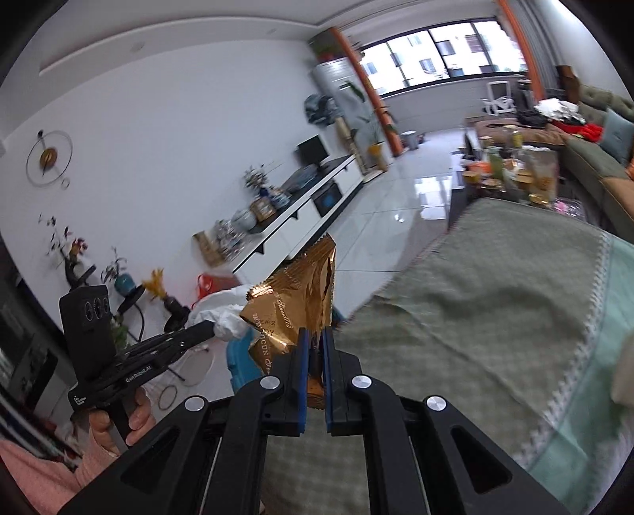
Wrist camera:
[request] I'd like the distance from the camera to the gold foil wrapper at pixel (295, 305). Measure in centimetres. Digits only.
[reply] 14.0
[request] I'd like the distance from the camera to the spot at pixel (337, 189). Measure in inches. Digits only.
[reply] 88.3
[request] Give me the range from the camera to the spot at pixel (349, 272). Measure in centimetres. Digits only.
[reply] 152.5
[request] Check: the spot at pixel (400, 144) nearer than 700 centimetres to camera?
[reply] Yes
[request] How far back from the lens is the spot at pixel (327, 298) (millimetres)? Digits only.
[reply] 135
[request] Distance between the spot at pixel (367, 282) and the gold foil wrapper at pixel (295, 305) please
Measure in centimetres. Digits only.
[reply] 127.3
